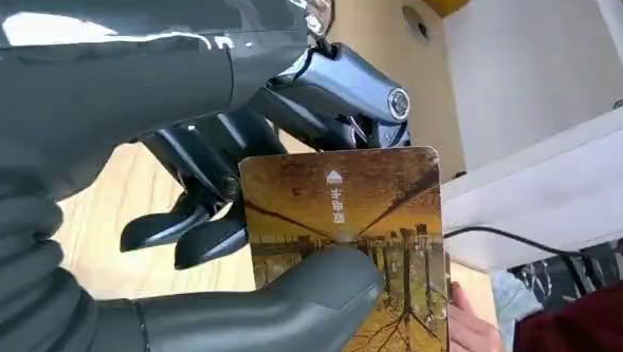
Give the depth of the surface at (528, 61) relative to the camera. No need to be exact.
57 centimetres
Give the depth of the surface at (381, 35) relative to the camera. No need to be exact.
58 centimetres
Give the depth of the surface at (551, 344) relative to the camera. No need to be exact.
60 centimetres
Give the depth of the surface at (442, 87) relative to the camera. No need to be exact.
64 centimetres
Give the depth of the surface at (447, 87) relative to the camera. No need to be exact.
65 centimetres
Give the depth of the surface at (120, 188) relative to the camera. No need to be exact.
27 centimetres
